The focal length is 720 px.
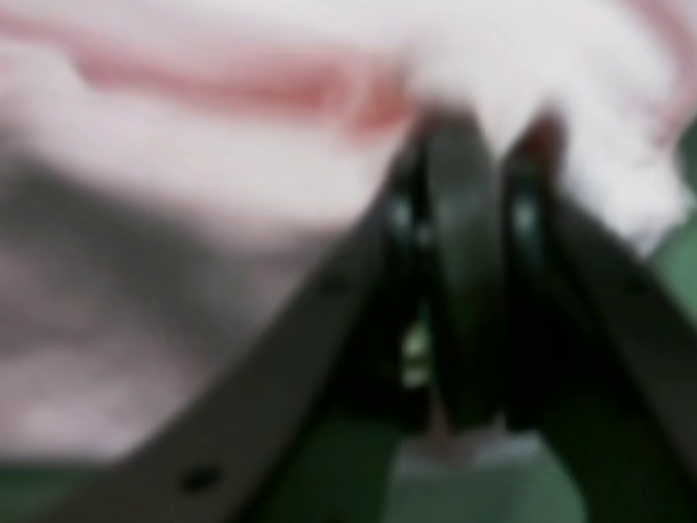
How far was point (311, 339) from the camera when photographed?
0.080 m

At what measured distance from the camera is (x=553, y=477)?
0.260 meters

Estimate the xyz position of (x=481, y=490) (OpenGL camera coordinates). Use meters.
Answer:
(0.048, -0.082, -0.254)

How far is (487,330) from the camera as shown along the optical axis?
0.321 ft

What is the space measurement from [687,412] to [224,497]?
4.0cm

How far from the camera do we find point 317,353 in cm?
7.7

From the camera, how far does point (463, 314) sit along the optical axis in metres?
0.097

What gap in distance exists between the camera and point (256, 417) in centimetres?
6.9

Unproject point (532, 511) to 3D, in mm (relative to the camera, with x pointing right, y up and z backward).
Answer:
(68, -92, -260)

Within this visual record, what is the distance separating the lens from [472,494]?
25.4 centimetres

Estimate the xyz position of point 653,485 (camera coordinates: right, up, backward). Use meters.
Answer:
(0.028, -0.021, -0.063)

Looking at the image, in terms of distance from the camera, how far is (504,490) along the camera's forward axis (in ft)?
0.841

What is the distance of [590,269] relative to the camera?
0.084 m
